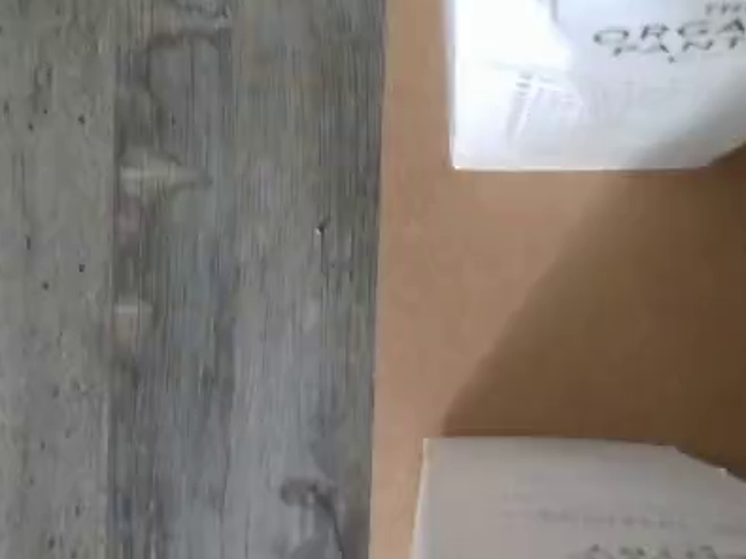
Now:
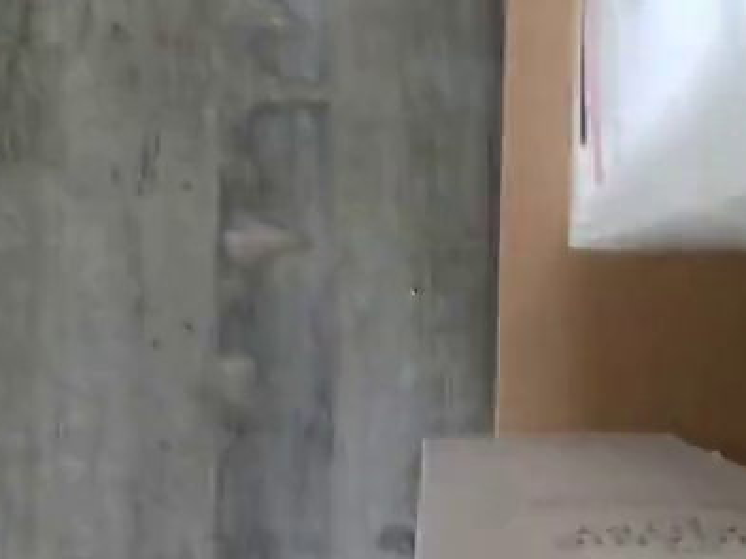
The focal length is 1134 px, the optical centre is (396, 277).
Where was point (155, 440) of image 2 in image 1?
[46, 386]
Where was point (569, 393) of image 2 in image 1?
[452, 323]
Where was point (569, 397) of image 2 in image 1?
[452, 327]
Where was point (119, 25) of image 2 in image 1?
out of view
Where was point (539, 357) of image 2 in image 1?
[420, 284]
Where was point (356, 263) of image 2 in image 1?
[257, 200]
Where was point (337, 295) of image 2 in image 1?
[237, 234]
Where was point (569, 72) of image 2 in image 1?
out of view
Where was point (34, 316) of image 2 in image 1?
out of view
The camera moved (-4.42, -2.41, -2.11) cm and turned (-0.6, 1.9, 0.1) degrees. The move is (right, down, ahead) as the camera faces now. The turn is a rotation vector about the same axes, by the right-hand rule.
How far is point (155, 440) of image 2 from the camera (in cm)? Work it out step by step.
Match in image 1: (46, 386)
Lens distortion: small
Corrected for the turn = (46, 386) rotated by (0.6, -1.9, -0.1) degrees = (5, 376)
Disparity in x = 5 − 155 = -150 px
Pixels from centre = 5 − 396 = -391 px
Depth = (focal length × move right − pixels from centre × move ahead) / disparity = (1134 × (-4.42) − (-391) × (-2.11)) / (-150) = (-5012.28 − 825.01) / (-150) = -5837.29 / (-150) = 38.9 cm
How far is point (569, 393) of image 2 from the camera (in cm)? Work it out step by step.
Match in image 1: (452, 323)
Lens distortion: small
Corrected for the turn = (452, 323) rotated by (0.6, -1.9, -0.1) degrees = (414, 311)
Disparity in x = 414 − 569 = -155 px
Pixels from centre = 414 − 396 = 18 px
Depth = (focal length × move right − pixels from centre × move ahead) / disparity = (1134 × (-4.42) − 18 × (-2.11)) / (-155) = (-5012.28 − (-37.98)) / (-155) = -4974.3 / (-155) = 32.1 cm
